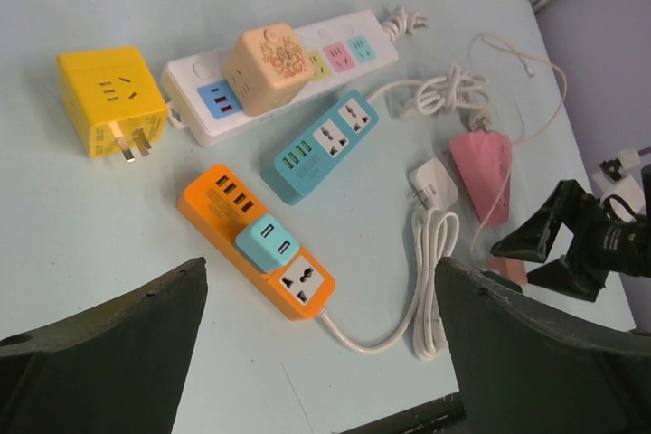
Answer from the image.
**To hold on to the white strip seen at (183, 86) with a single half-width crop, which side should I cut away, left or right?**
Right.

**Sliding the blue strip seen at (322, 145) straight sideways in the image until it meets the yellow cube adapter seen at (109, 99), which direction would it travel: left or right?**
Left.

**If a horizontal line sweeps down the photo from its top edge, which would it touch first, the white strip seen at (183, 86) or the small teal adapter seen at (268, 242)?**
The white strip.

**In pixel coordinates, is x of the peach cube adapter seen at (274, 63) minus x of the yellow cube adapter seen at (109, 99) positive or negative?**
Positive.

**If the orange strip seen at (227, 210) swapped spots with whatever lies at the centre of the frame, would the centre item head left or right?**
Left.

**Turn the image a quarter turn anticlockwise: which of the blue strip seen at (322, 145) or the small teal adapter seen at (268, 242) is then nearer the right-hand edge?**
The small teal adapter.

